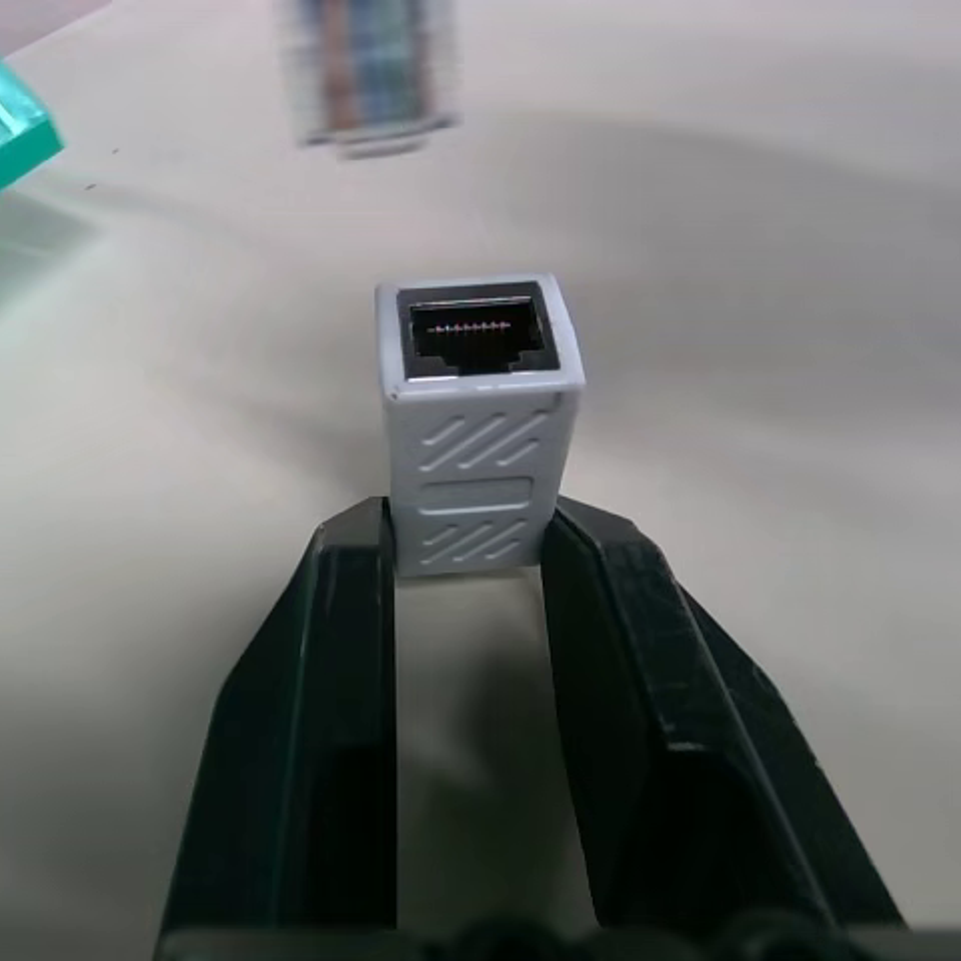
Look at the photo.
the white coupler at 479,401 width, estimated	2.0 cm
